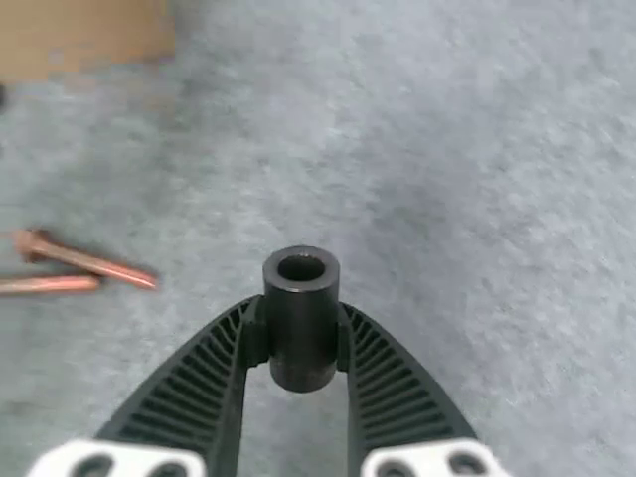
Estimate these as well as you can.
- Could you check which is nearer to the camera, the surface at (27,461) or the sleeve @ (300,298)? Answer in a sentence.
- The sleeve @ (300,298) is the nearer one.
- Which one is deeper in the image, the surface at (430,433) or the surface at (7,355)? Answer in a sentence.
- The surface at (7,355) is the farther one.
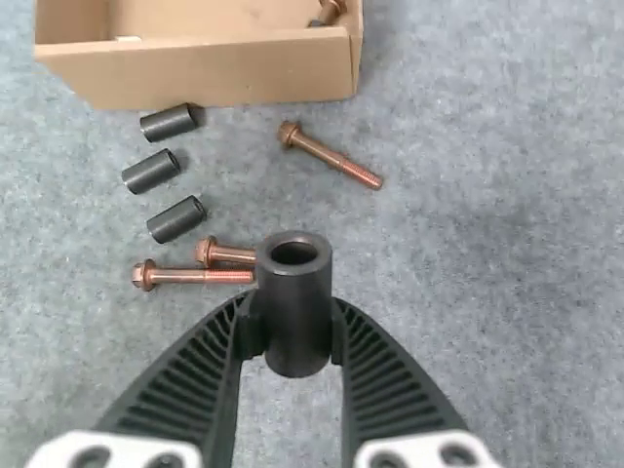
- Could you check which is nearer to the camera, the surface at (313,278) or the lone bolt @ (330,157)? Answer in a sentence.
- The surface at (313,278) is the nearer one.
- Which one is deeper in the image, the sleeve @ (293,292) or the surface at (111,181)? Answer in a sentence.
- The surface at (111,181) is the farther one.
